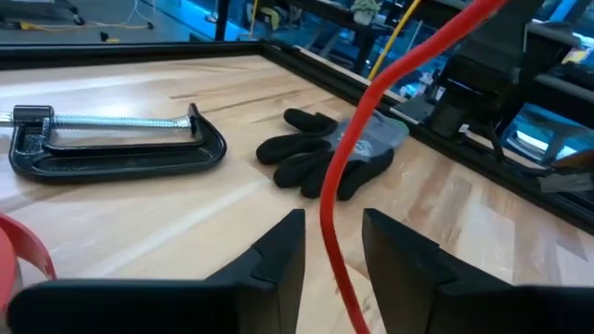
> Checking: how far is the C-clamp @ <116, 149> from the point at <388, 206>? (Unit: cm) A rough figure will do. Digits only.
25
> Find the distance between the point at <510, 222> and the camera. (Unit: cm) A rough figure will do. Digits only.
35
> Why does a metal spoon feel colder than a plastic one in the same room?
Metal conducts heat away from your hand faster than plastic does.
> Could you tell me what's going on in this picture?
A black two-fingered gripper is over a table with a red cable crossing the view, and a clamp and a black and grey glove lie nearby.
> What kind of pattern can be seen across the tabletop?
Streaky grain in lighter and darker strips
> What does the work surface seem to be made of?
Light-coloured wood
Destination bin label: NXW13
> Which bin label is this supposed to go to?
It should go to the bin labelled NXW13.
